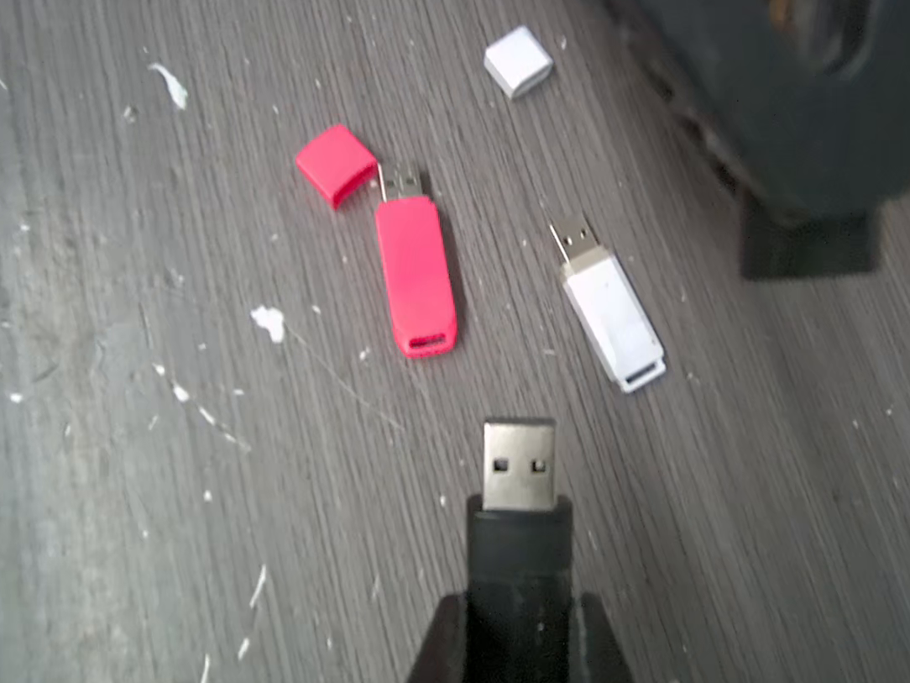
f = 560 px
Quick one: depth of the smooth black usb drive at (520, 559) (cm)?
8.6
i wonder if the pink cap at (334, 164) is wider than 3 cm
Nope
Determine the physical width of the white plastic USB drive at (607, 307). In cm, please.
1.9
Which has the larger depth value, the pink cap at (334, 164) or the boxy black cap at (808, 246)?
pink cap
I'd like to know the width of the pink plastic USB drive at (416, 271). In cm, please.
1.8
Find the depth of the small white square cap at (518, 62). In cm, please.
18.9
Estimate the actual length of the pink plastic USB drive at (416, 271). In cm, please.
5.5
